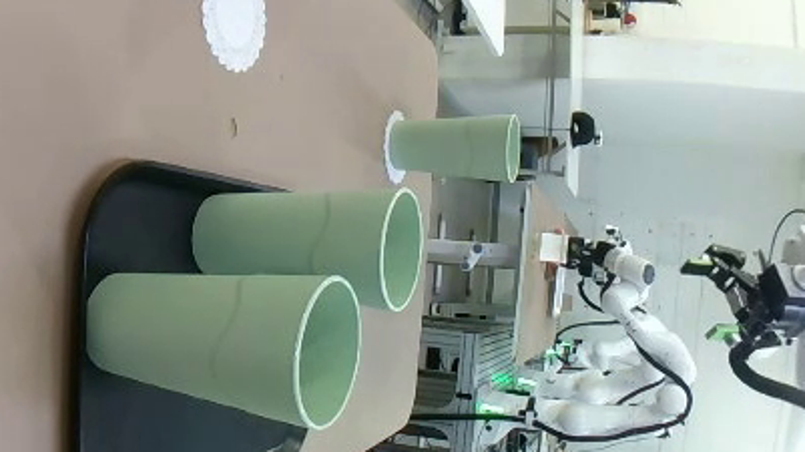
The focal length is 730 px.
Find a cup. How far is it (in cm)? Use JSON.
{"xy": [263, 346], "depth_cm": 37.2}
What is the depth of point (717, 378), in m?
4.519
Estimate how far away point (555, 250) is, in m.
2.665
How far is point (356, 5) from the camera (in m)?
0.783
